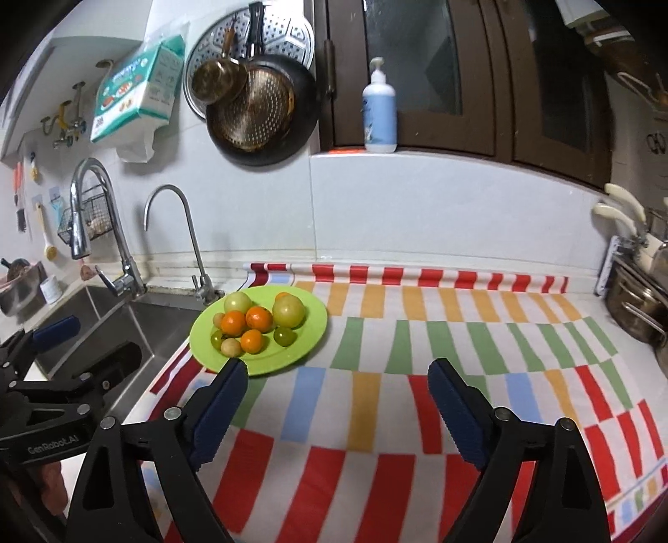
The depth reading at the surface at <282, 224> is 499 millimetres.
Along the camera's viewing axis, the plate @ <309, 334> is 360 millimetres out.
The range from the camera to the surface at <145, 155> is 401 millimetres.
